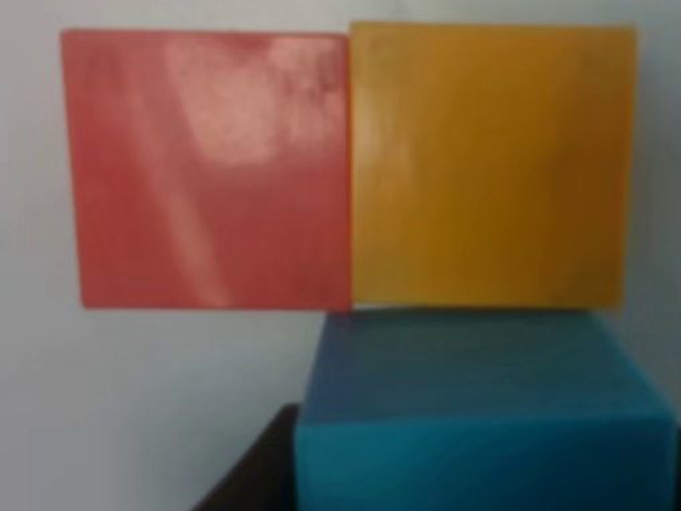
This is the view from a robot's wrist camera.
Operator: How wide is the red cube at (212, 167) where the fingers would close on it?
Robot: 4.1 cm
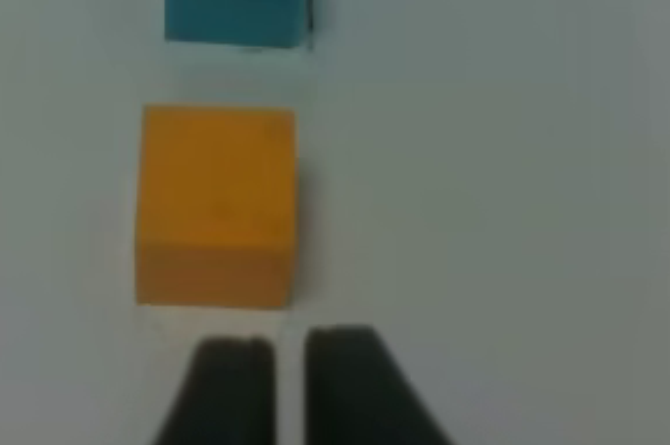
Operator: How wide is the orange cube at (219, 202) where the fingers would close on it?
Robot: 4.0 cm
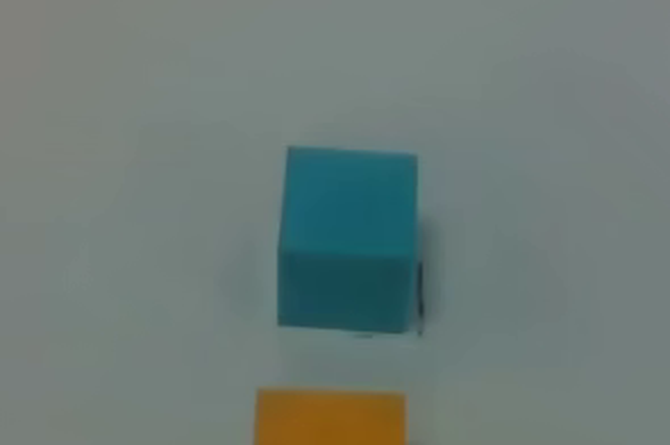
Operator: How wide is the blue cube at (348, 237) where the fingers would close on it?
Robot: 4.1 cm
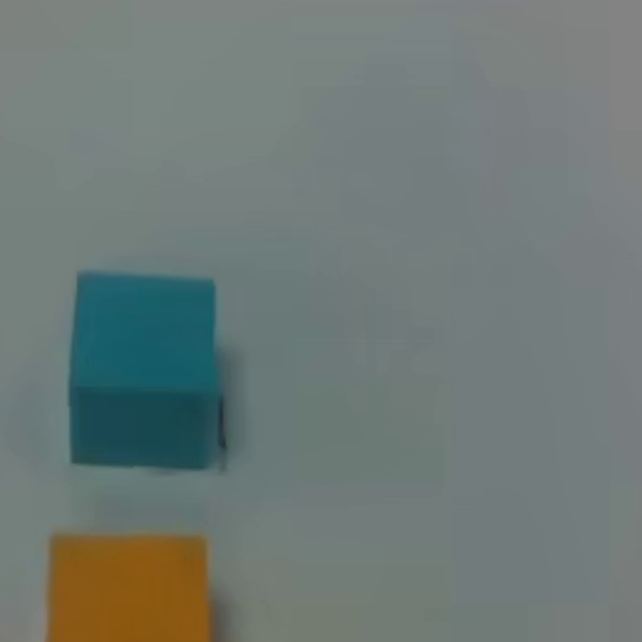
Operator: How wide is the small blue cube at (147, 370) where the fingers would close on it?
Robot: 4.2 cm
